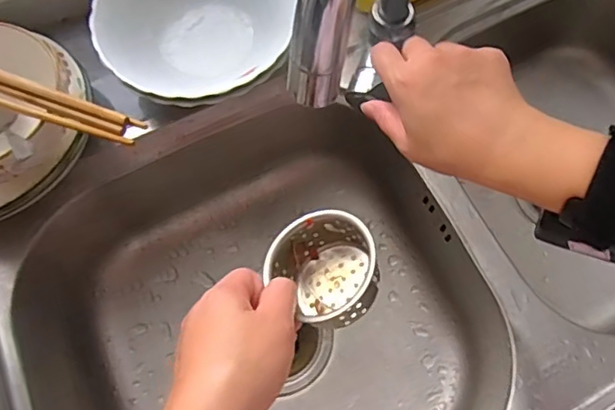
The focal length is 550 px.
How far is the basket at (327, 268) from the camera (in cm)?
36.8
